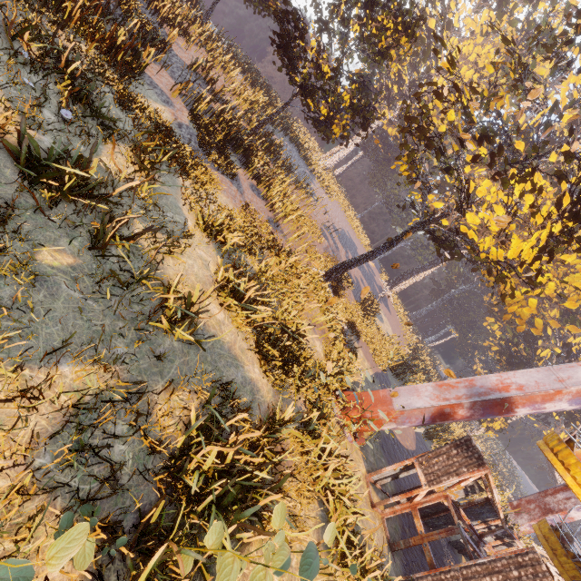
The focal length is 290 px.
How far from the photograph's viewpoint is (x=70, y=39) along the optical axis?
8977 millimetres

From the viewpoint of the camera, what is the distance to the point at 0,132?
5.48 metres

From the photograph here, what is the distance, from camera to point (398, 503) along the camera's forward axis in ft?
39.4

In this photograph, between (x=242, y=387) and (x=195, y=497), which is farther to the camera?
(x=242, y=387)

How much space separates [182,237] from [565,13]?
49.3 meters

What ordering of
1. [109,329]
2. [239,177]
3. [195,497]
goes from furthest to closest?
[239,177]
[109,329]
[195,497]

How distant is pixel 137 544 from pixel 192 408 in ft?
6.21

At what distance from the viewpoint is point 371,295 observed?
1175 inches

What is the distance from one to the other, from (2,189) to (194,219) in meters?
5.03

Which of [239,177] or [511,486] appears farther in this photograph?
[511,486]

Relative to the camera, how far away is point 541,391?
1041 centimetres

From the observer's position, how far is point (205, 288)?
7.93m

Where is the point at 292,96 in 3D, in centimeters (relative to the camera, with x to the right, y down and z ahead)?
(15, -1280, 1919)

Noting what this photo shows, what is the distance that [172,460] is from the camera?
4.73 m

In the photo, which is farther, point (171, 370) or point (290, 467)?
point (290, 467)

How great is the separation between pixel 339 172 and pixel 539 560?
64.5m

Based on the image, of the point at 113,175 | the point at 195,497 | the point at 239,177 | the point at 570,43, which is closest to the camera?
the point at 195,497

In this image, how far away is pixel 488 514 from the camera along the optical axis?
12883 mm

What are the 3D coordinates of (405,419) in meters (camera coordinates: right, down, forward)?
(4.53, 5.11, 11.47)

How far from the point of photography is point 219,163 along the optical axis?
44.7ft

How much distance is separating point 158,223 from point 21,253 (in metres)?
3.44

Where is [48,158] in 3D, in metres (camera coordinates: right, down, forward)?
(-4.56, -2.49, 5.47)

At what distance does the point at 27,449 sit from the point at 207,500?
2.58 metres
